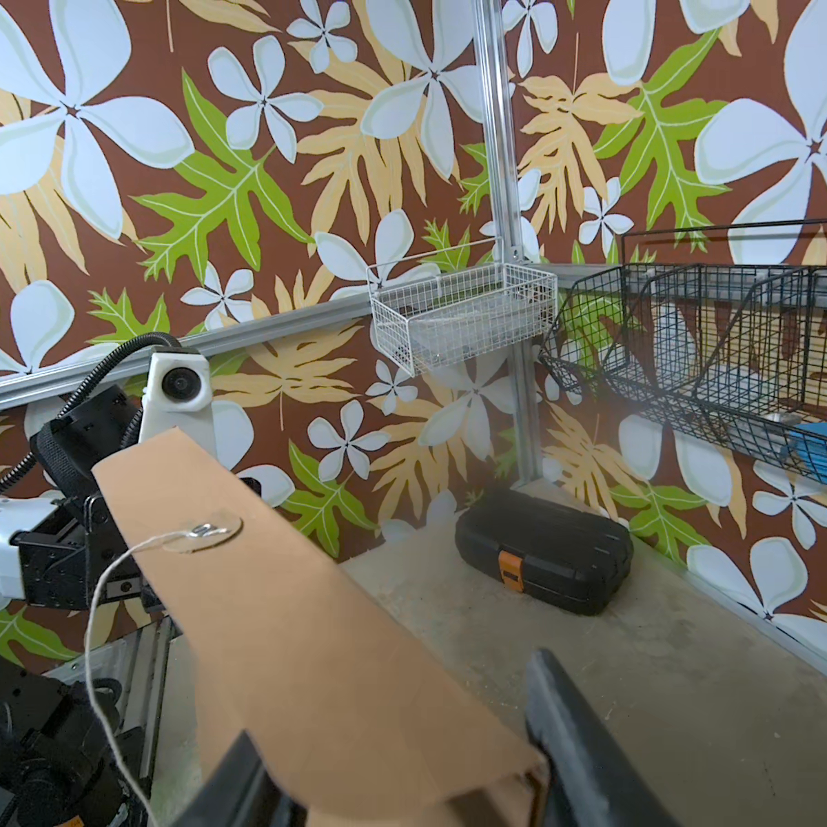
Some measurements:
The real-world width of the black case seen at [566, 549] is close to 6 in.
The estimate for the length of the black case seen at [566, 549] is 10 in.
